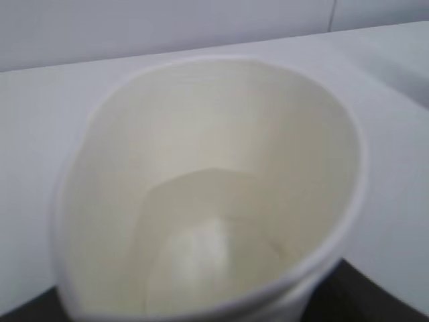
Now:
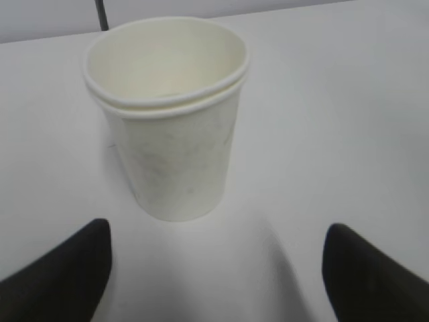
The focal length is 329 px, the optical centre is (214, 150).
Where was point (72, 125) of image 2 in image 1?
out of view
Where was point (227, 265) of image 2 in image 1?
out of view
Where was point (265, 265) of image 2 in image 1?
out of view
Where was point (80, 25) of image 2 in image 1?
out of view
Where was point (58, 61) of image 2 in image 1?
out of view
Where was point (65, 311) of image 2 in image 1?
on the gripper
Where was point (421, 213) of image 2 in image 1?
out of view
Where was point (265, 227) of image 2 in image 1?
out of view
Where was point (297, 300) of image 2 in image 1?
out of view
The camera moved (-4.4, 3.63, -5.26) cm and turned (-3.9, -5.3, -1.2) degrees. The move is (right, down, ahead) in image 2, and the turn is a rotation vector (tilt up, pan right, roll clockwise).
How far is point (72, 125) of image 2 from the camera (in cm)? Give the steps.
Same point in image 1: out of view, so can't triangulate
Depth by eye ~ 23.1 cm
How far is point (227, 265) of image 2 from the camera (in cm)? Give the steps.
Same point in image 1: out of view, so can't triangulate
Depth by eye ~ 15.4 cm
